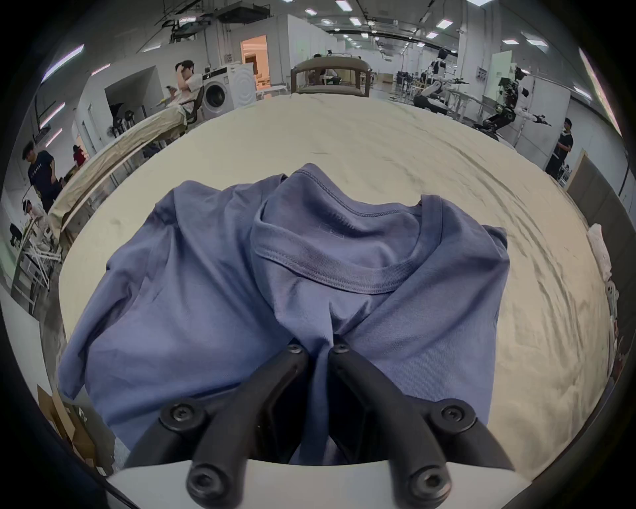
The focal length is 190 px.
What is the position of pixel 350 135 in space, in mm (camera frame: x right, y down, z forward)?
(58, -212, 286)

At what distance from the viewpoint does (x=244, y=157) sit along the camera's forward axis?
252 millimetres

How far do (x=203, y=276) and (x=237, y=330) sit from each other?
0.067 metres

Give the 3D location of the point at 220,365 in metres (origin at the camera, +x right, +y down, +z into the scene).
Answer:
(-0.079, 0.088, 0.121)

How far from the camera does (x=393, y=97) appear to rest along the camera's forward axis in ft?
10.500

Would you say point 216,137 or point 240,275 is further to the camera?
point 216,137

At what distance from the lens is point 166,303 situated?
0.146 meters

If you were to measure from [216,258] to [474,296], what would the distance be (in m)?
0.257

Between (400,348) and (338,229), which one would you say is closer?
(400,348)

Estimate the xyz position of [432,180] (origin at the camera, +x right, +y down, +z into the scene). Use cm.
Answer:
(14.8, -9.6, 20.3)

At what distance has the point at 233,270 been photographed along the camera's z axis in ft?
0.531

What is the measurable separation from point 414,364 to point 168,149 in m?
0.682

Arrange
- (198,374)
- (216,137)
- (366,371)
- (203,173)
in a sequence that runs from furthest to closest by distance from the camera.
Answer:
(216,137) → (203,173) → (198,374) → (366,371)

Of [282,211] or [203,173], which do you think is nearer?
[282,211]

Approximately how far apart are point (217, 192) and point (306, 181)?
13.2 cm

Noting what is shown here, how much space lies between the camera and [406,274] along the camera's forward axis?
163mm

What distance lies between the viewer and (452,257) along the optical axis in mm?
151

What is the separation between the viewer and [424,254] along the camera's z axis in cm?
16.9

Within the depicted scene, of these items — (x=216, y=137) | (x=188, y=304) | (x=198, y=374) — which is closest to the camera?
(x=198, y=374)

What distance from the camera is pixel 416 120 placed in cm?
39.8

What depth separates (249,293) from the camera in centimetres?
15.3

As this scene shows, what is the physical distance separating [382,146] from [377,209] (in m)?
0.150

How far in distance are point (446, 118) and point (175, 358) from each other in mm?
1042
